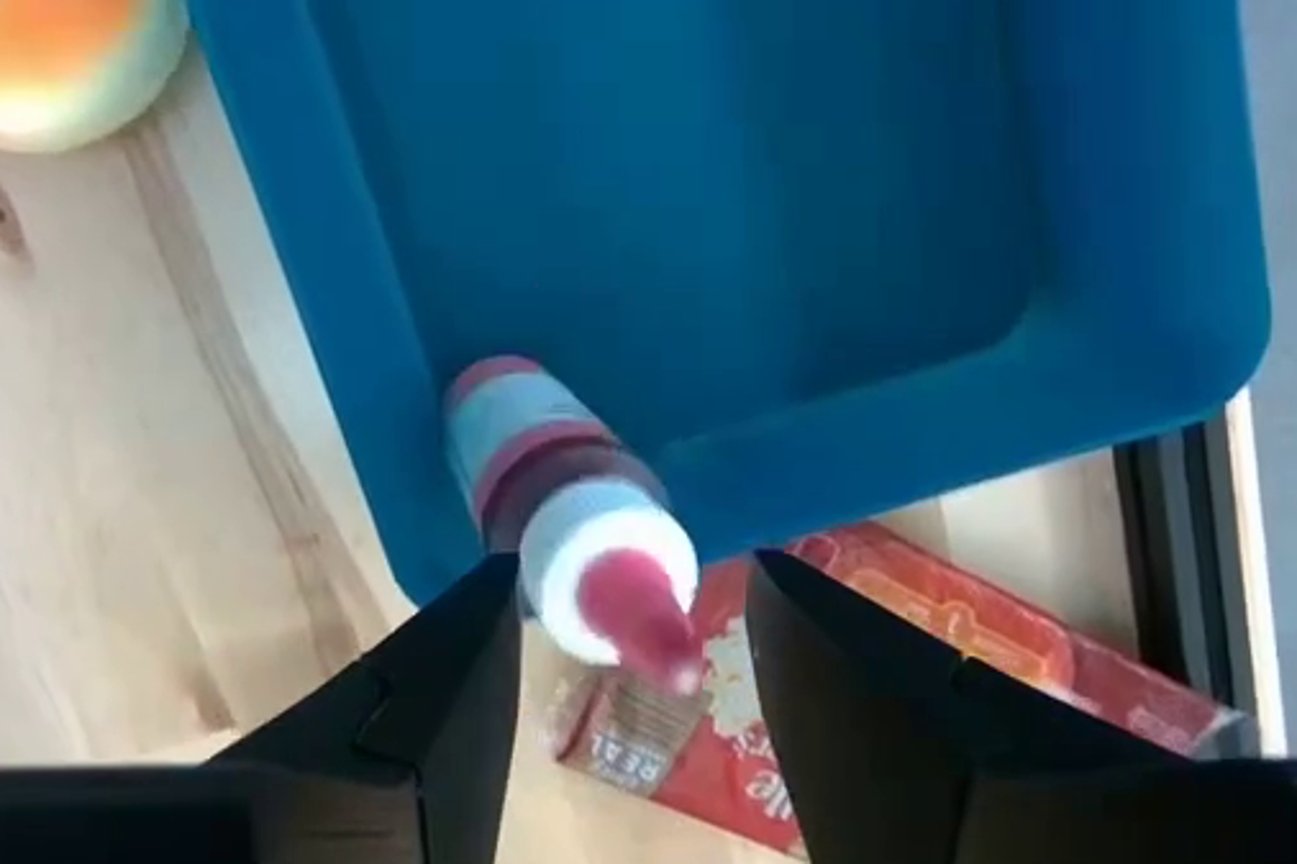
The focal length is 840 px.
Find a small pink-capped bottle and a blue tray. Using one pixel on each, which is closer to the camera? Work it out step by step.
Small pink-capped bottle: at (575, 516), depth ~ 13.1 cm
Blue tray: at (785, 234), depth ~ 22.5 cm
Comparison: 13.1 < 22.5
Answer: small pink-capped bottle
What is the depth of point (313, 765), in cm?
5.7
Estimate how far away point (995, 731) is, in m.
0.063
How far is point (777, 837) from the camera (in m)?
0.254
